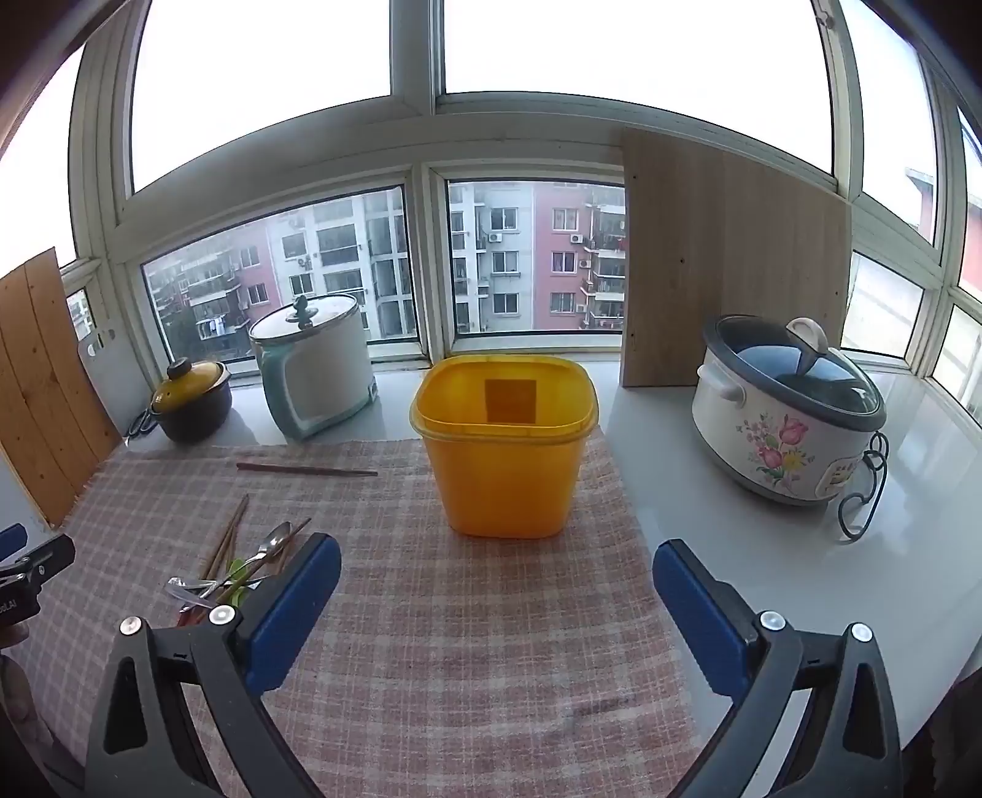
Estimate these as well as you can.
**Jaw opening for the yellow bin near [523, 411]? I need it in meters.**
0.12 meters or so.

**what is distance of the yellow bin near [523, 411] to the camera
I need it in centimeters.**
It's roughly 38 centimeters from the lens.

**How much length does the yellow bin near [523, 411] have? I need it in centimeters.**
17 centimeters end to end.

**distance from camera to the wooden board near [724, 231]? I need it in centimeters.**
46 centimeters, roughly.

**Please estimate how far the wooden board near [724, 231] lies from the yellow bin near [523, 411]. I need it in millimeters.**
Roughly 452 millimeters.

